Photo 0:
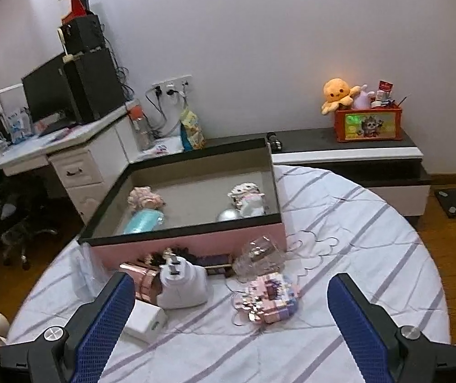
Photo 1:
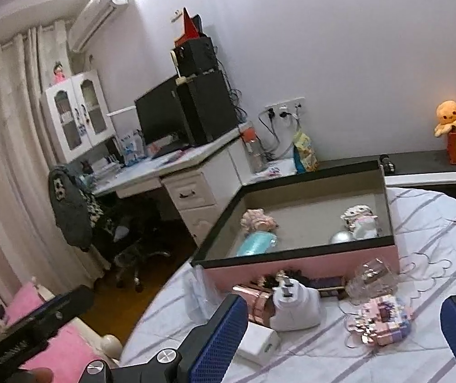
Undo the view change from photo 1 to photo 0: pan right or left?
left
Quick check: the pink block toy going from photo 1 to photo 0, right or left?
left
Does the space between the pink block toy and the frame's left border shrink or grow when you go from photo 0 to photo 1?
grow
